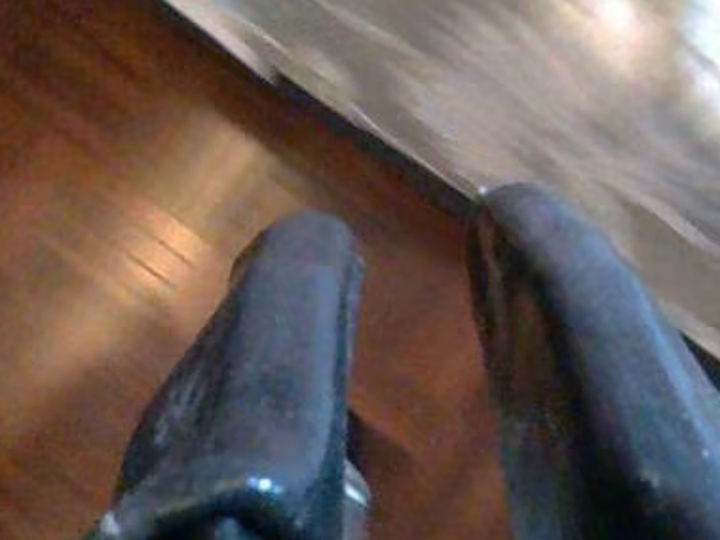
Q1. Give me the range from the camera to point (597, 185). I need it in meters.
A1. 0.390 m

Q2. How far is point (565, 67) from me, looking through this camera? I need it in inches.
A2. 12.6 in

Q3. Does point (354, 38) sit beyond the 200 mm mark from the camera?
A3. yep

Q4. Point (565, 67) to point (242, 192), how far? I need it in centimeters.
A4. 42.1 cm

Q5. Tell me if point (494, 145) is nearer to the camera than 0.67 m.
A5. yep

